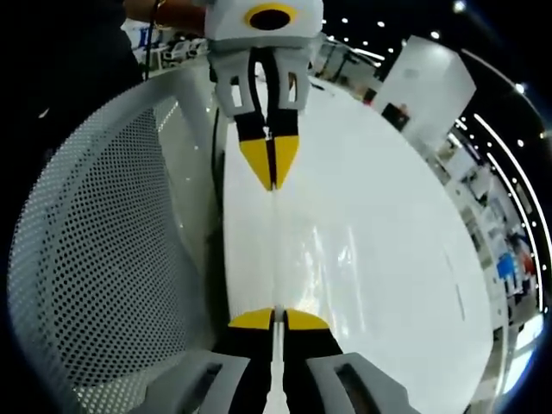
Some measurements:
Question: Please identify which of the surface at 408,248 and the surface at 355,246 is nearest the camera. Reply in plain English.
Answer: Should be the surface at 355,246.

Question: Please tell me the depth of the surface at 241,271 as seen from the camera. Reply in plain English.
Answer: Close to 19.2cm.

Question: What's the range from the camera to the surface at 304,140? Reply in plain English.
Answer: It's 40.4cm away.

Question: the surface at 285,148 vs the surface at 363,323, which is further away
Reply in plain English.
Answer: Farther: the surface at 363,323

